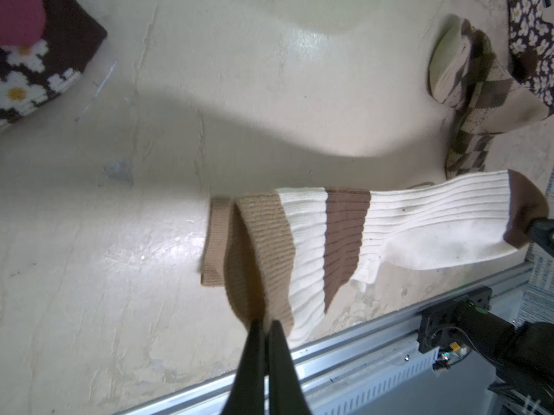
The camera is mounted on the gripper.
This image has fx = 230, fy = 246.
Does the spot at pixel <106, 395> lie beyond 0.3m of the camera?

no

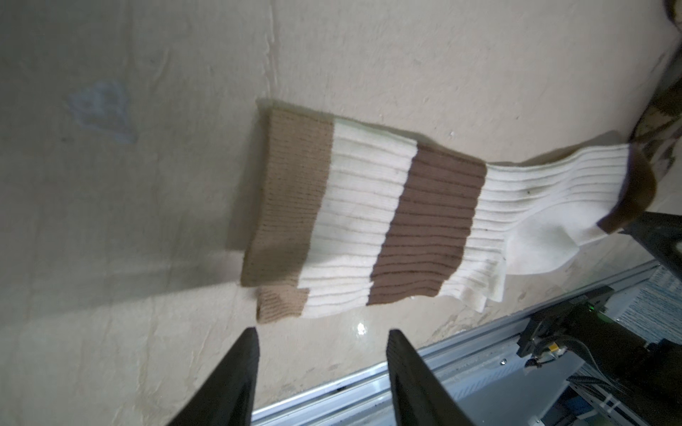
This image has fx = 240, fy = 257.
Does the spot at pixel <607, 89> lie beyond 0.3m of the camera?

no

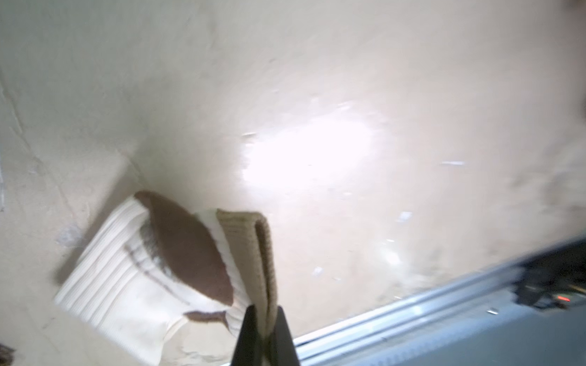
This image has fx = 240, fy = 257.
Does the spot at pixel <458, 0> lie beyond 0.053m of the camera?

yes

